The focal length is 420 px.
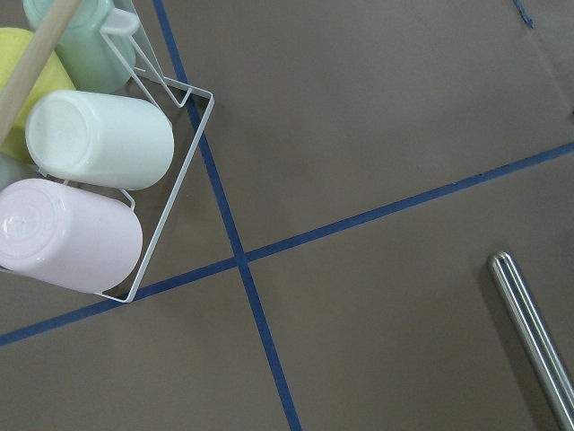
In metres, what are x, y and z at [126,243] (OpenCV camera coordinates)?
(-0.117, 0.019, 0.303)

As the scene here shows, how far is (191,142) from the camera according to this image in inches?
17.19

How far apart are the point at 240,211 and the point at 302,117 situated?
123 mm

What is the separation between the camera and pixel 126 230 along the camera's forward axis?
11.93 inches

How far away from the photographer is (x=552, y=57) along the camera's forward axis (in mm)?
478

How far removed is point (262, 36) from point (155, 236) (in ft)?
0.83

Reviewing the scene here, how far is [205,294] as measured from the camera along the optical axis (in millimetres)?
402

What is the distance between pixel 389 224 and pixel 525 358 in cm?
18.0

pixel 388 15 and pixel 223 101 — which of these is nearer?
pixel 223 101

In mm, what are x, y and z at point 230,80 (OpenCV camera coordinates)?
(-62, -150, 456)

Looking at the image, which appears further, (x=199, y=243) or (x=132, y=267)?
(x=199, y=243)

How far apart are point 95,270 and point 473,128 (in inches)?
15.61

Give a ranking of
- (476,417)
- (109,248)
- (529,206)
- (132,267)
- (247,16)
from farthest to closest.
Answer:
(247,16) → (529,206) → (476,417) → (132,267) → (109,248)

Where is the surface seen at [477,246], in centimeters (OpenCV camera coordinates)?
(19.3, 2.9, 42.3)

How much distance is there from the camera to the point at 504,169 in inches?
17.47

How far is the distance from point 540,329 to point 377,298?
153 mm

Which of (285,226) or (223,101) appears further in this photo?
(223,101)

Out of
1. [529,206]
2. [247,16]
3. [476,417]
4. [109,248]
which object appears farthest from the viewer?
[247,16]

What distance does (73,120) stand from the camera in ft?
0.88

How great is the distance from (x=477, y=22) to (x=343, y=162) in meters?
0.24

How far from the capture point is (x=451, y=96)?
46.1 cm

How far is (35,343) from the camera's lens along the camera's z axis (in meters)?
0.39

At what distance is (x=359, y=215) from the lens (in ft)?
1.40
